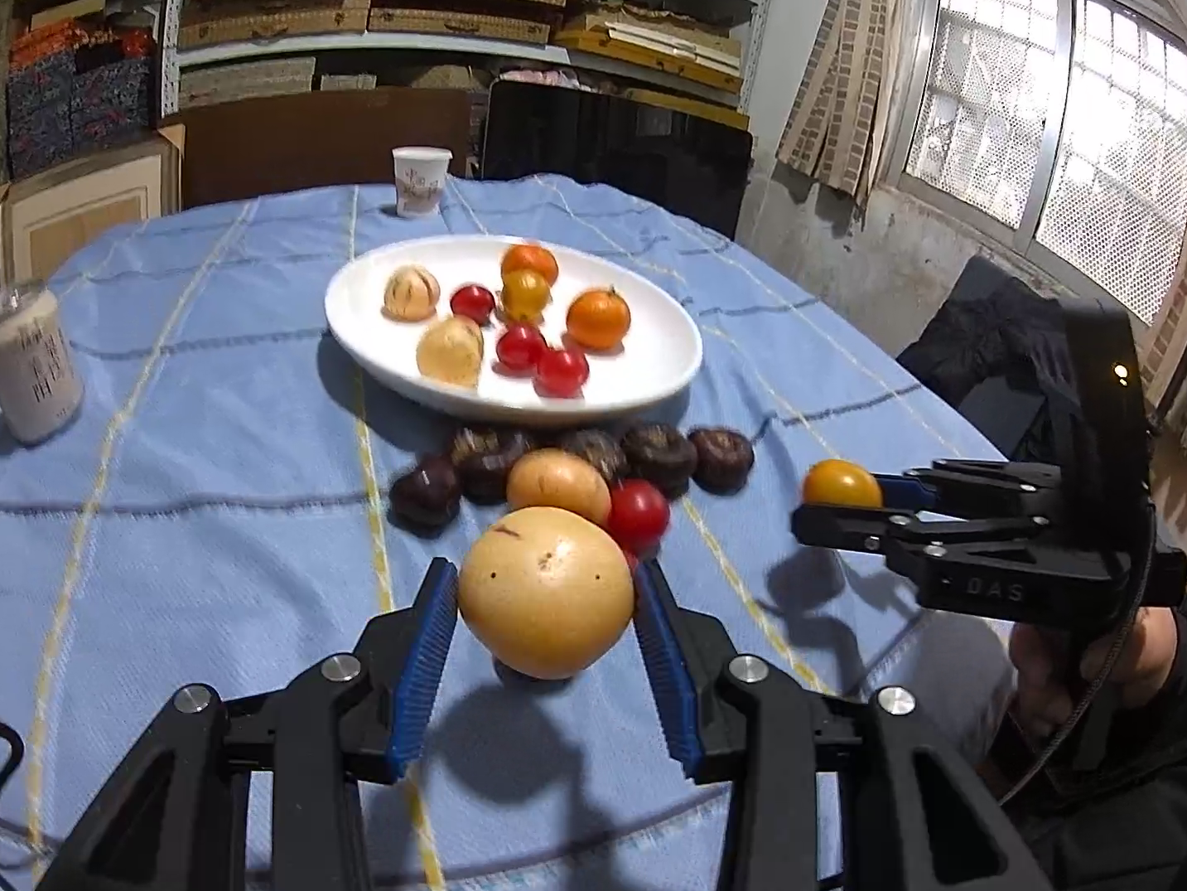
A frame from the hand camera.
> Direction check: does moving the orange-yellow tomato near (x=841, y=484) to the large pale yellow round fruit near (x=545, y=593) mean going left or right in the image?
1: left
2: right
1
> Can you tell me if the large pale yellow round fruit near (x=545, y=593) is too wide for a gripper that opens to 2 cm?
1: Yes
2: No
1
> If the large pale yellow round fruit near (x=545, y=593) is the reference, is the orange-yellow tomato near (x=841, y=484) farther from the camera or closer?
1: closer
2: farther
2
